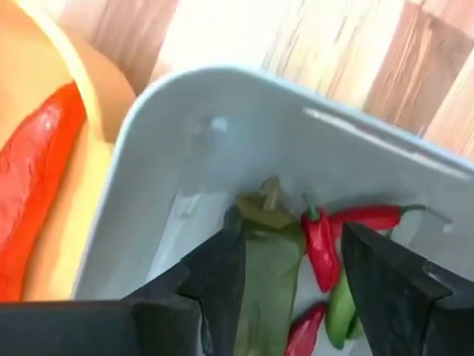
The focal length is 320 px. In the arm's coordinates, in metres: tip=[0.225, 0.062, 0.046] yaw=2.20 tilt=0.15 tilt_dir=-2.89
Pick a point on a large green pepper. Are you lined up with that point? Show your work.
Large green pepper: pixel (260, 219)
Going straight down, the gripper lands at: (285, 212)
Offset right in the picture ≈ -0.011 m
Offset up in the picture ≈ -0.002 m
Picture right, in the arm's axes = (cos(yaw), sin(yaw)) = (cos(2.20), sin(2.20)) = (-0.589, 0.808)
Picture up, in the arm's axes = (-sin(yaw), cos(yaw)) = (-0.808, -0.589)
Move = offset right · picture right + offset up · picture up = -0.011 · (-0.589, 0.808) + (-0.002) · (-0.808, -0.589) = (0.008, -0.008) m
Goal = tip + move = (0.225, 0.062) + (0.008, -0.008) = (0.233, 0.054) m
Length of the move = √(0.008² + (-0.008)²) = 0.011 m
Lined up (within 0.02 m)? 0.011 < 0.02, so yes
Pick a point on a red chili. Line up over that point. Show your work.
Red chili: pixel (315, 222)
Going straight down, the gripper lands at: (285, 212)
Offset right in the picture ≈ 0.015 m
Offset up in the picture ≈ -0.007 m
Picture right, in the arm's axes = (cos(yaw), sin(yaw)) = (cos(2.20), sin(2.20)) = (-0.589, 0.808)
Picture up, in the arm's axes = (-sin(yaw), cos(yaw)) = (-0.808, -0.589)
Move = offset right · picture right + offset up · picture up = 0.015 · (-0.589, 0.808) + (-0.007) · (-0.808, -0.589) = (-0.003, 0.016) m
Goal = tip + move = (0.225, 0.062) + (-0.003, 0.016) = (0.222, 0.078) m
Length of the move = √((-0.003)² + 0.016²) = 0.016 m
Lined up to begin with (within 0.02 m)? 0.016 < 0.02, so yes
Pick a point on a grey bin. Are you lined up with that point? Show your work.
Grey bin: pixel (225, 128)
Going straight down, the gripper lands at: (285, 212)
Offset right in the picture ≈ -0.025 m
Offset up in the picture ≈ 0.035 m
Picture right, in the arm's axes = (cos(yaw), sin(yaw)) = (cos(2.20), sin(2.20)) = (-0.589, 0.808)
Picture up, in the arm's axes = (-sin(yaw), cos(yaw)) = (-0.808, -0.589)
Move = offset right · picture right + offset up · picture up = -0.025 · (-0.589, 0.808) + 0.035 · (-0.808, -0.589) = (-0.014, -0.041) m
Goal = tip + move = (0.225, 0.062) + (-0.014, -0.041) = (0.211, 0.021) m
Length of the move = √((-0.014)² + (-0.041)²) = 0.043 m
Lined up (within 0.02 m)? 0.043 ≥ 0.02, so no
